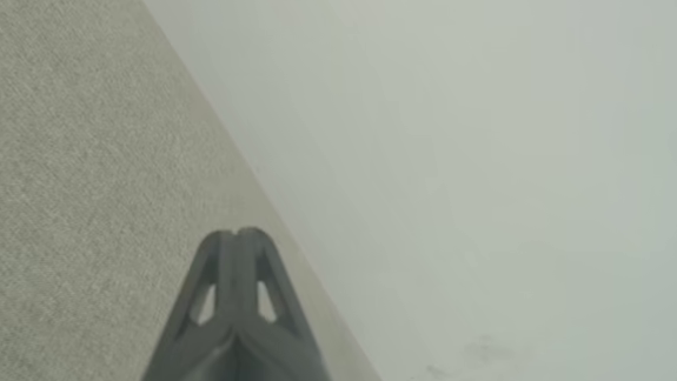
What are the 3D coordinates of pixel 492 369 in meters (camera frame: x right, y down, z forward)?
(0.247, 0.290, 0.953)

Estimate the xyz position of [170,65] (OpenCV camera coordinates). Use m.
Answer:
(-0.109, -0.082, 0.365)

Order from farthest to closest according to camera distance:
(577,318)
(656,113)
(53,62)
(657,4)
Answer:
(577,318)
(656,113)
(657,4)
(53,62)

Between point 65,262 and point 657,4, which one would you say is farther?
point 657,4

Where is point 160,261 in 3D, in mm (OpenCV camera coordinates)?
(-87, 35, 273)

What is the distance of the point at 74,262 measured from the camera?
0.719ft

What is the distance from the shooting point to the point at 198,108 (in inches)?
15.07

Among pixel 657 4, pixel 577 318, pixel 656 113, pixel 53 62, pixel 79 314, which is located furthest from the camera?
pixel 577 318

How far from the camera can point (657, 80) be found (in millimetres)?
676

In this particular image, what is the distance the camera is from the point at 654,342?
919mm

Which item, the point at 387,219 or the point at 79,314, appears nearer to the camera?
the point at 79,314

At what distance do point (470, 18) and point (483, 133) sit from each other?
0.467 feet

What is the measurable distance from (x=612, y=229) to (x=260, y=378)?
31.75 inches

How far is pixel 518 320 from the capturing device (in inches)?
34.97

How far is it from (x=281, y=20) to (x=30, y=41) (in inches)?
16.09

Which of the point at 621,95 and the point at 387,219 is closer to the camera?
the point at 621,95

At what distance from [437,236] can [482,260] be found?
76 mm

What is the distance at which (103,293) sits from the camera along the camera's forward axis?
22.8cm

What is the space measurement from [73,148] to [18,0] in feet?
0.234

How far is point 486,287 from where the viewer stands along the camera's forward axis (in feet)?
2.783

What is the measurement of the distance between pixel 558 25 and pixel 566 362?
0.558m

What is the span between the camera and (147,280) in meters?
0.260

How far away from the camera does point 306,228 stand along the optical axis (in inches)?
30.71
